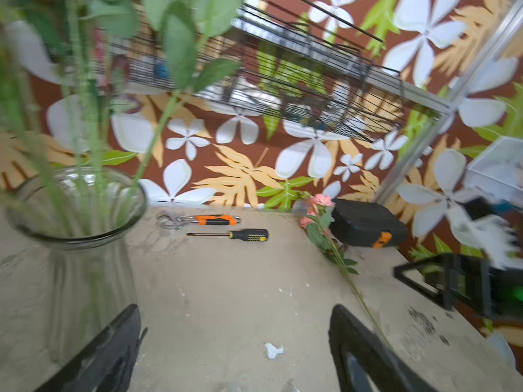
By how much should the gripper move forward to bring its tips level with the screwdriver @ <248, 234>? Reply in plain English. The fingertips would draw even with the screwdriver @ <248, 234> after a forward move of 0.350 meters.
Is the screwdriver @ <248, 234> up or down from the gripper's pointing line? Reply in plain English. For pointing at the screwdriver @ <248, 234>, the required vertical shift in the gripper's frame is down.
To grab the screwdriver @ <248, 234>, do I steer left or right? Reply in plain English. The lateral correction needed for the screwdriver @ <248, 234> is to the right.
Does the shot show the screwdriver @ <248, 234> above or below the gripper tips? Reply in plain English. In the shot, the screwdriver @ <248, 234> is above the gripper tips.
